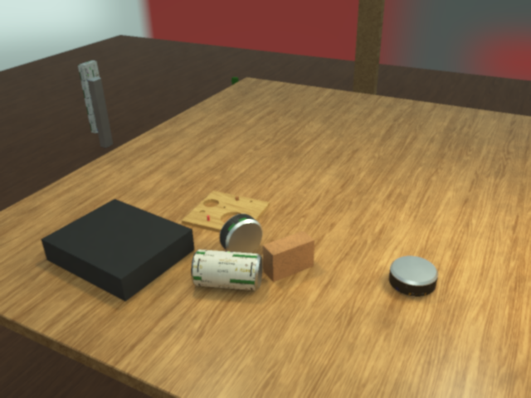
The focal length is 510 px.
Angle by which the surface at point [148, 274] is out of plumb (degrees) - 0 deg
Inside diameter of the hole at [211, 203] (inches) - 1.5 in
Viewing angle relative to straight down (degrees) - 60 deg
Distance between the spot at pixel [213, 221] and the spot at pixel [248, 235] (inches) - 5.9 in
